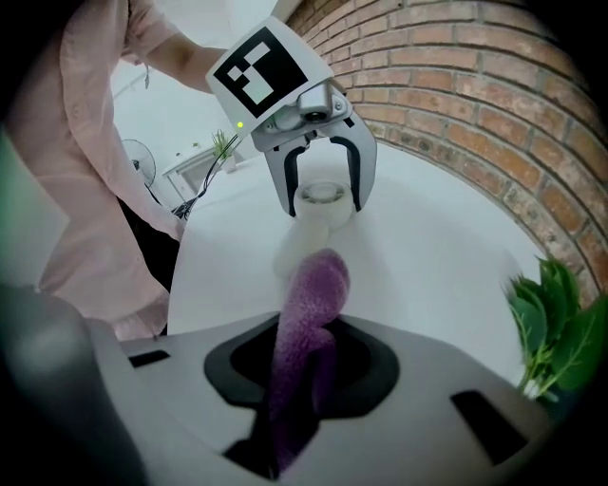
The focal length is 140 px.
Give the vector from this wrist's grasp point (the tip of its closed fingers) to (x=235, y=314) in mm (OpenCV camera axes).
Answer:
(-61, 18, 13)

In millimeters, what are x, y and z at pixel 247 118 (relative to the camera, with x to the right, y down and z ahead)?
(-48, -100, 91)

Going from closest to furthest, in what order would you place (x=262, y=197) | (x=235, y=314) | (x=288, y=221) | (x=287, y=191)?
1. (x=235, y=314)
2. (x=287, y=191)
3. (x=288, y=221)
4. (x=262, y=197)

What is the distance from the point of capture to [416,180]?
9.12 inches

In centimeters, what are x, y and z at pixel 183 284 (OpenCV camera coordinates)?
(-15.9, 5.7, 14.9)

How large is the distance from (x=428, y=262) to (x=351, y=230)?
9.6 centimetres

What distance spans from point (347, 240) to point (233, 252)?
0.143m

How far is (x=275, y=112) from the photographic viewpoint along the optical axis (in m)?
0.102

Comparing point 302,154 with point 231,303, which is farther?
point 302,154

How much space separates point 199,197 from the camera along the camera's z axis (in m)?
0.314

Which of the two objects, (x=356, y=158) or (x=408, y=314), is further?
(x=356, y=158)

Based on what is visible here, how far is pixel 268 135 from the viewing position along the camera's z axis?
12.7cm

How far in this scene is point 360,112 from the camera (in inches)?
15.60

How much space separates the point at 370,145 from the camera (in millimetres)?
120

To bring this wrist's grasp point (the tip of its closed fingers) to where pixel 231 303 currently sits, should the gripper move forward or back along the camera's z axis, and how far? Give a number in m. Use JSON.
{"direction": "forward", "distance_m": 0.022}

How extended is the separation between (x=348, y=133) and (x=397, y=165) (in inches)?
9.80

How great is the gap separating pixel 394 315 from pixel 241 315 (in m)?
0.137

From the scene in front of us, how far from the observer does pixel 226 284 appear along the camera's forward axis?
0.471ft

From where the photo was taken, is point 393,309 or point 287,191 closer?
point 393,309

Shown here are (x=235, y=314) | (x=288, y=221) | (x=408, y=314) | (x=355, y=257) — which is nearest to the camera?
(x=408, y=314)

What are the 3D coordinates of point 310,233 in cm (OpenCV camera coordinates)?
(0.4, -0.6, 13.7)

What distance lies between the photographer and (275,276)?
143 millimetres

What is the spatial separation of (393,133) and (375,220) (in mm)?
380

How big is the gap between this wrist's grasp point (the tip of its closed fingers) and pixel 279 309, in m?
0.023

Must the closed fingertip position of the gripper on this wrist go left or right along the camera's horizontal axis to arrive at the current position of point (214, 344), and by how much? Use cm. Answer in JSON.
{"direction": "left", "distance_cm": 8.2}

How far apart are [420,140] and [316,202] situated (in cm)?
38.5

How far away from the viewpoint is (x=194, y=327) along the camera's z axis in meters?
0.112
